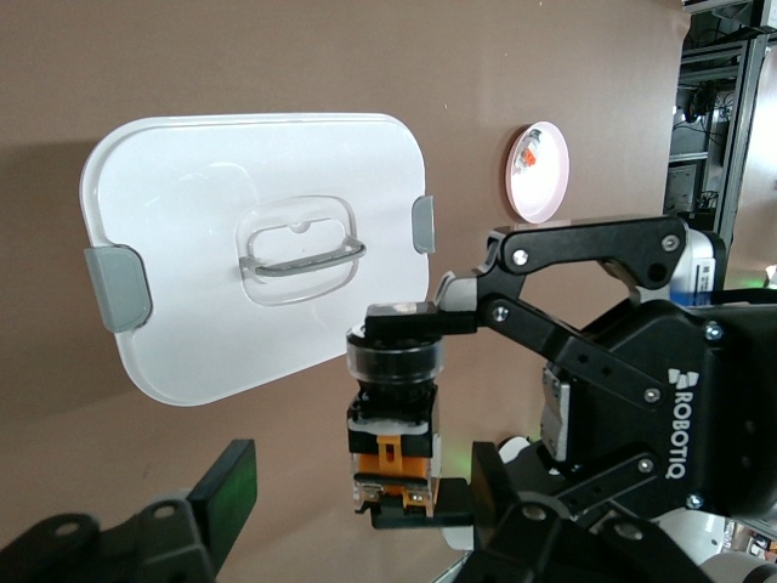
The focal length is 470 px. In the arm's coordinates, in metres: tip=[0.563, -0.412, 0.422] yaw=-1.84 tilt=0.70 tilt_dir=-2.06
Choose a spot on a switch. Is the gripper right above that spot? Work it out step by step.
Switch: at (391, 414)
Where the gripper would land: (354, 468)
Gap right in the image ≈ 0.010 m
Gap up in the image ≈ 0.021 m
Image right, in the arm's axes = (cos(yaw), sin(yaw)) = (cos(-1.84), sin(-1.84)) = (-0.266, -0.964)
Image up, in the arm's axes = (-sin(yaw), cos(yaw)) = (0.964, -0.266)
Move = gap right · image right + gap up · image up = 0.010 · (-0.266, -0.964) + 0.021 · (0.964, -0.266) = (0.018, -0.015) m
Goal = tip + move = (0.563, -0.412) + (0.018, -0.015) = (0.581, -0.427) m
Distance to move = √(0.018² + (-0.015)²) = 0.023 m
Lined up (within 0.02 m)? 0.023 ≥ 0.02, so no
